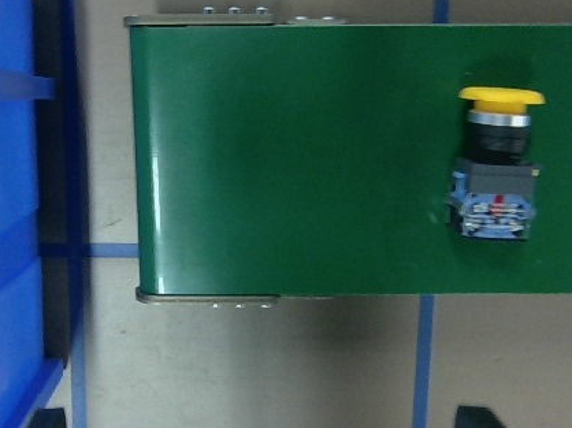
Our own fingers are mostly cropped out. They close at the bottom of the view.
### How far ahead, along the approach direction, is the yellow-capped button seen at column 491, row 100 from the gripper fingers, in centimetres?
18.3

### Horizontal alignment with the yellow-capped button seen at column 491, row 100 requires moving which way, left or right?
right

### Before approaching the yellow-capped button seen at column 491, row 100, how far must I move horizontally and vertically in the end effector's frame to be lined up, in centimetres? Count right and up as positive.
(13.0, 8.6)

